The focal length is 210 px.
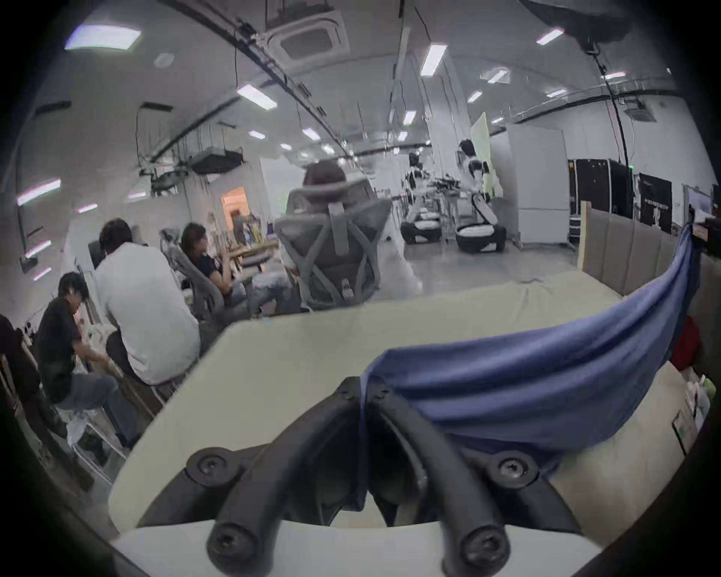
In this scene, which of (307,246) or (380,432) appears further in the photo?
(307,246)

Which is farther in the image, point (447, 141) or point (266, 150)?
point (266, 150)

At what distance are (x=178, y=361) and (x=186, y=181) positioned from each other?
296.10 inches

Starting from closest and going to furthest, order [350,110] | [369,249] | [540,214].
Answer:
1. [369,249]
2. [540,214]
3. [350,110]

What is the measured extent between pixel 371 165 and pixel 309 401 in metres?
7.56

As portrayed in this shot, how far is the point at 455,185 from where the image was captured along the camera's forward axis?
7.748ft

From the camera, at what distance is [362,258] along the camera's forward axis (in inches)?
41.64

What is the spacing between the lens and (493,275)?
1.97 m

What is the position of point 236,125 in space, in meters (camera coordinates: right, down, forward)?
(-4.039, -5.316, 4.801)

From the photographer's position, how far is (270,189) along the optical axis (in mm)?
5823

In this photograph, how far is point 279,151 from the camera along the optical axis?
594.7 centimetres

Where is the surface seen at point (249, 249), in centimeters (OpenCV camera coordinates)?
(-100.4, -35.3, 174.3)

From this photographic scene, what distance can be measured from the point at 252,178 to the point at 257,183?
270 mm

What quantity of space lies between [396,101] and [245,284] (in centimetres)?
716.1

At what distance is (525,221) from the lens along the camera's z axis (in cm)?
233.3

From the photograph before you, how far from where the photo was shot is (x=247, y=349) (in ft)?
2.60

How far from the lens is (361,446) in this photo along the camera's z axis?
3.33 inches

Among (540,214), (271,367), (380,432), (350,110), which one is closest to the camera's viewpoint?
(380,432)

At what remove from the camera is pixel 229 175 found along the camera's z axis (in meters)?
5.52

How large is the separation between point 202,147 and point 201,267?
21.806 feet

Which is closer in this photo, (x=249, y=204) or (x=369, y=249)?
(x=369, y=249)

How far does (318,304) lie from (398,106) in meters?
7.24

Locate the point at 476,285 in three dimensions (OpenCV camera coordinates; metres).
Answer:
(1.113, -0.037, 1.869)
